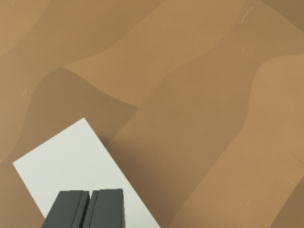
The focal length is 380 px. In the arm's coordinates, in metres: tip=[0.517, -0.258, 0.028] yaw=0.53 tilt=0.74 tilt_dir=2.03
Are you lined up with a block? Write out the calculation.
Block: pixel (97, 171)
Where the gripper would land, going straight down: (98, 215)
Offset right in the picture ≈ -0.002 m
Offset up in the picture ≈ 0.019 m
Picture right, in the arm's axes = (cos(yaw), sin(yaw)) = (cos(0.53), sin(0.53)) = (0.863, 0.506)
Picture up, in the arm's axes = (-sin(yaw), cos(yaw)) = (-0.506, 0.863)
Move = offset right × picture right + offset up × picture up = -0.002 × (0.863, 0.506) + 0.019 × (-0.506, 0.863) = (-0.011, 0.015) m
Goal = tip + move = (0.517, -0.258) + (-0.011, 0.015) = (0.506, -0.243) m
Distance to move = √((-0.011)² + 0.015²) = 0.019 m
Lined up (within 0.02 m)? 0.019 < 0.02, so yes
